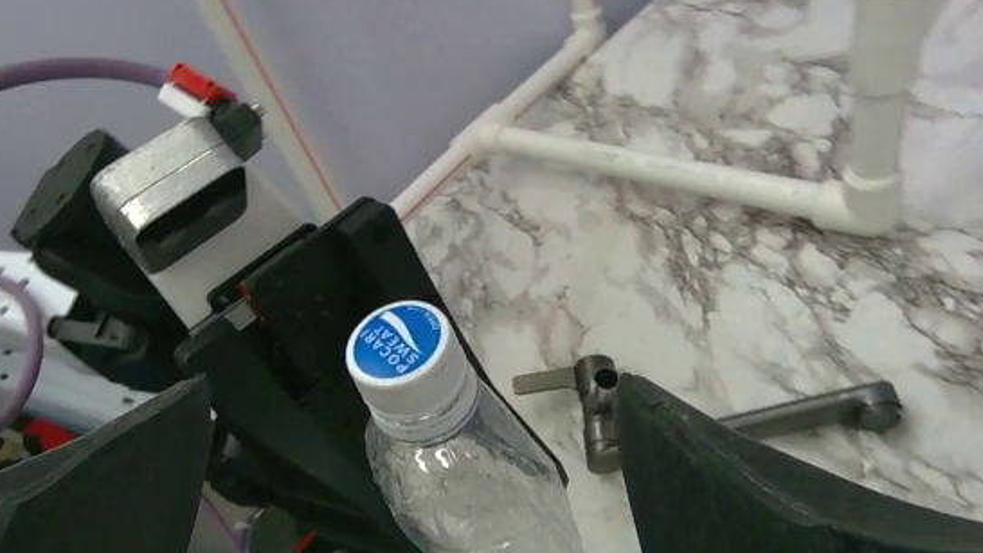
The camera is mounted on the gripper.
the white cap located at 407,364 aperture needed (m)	0.028
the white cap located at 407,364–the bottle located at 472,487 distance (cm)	4.5
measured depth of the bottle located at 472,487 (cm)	19.9
